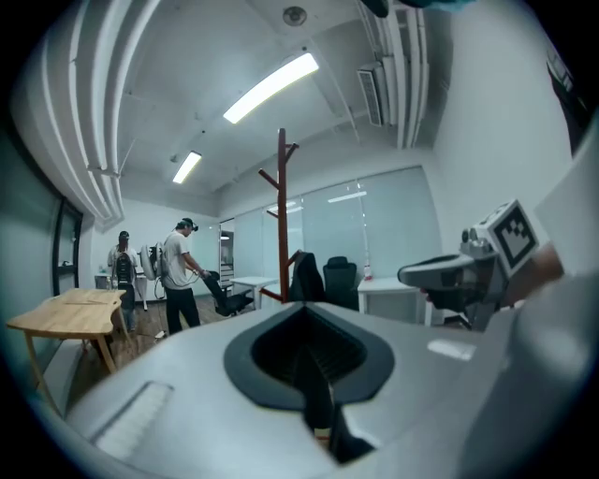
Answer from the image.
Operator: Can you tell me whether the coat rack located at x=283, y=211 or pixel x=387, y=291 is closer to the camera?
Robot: the coat rack located at x=283, y=211
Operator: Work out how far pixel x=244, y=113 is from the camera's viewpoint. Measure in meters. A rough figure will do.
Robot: 1.3 m
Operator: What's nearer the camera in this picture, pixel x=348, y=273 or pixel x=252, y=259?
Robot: pixel x=348, y=273
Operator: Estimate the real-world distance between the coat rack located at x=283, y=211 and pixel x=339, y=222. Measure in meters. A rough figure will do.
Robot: 2.0 m
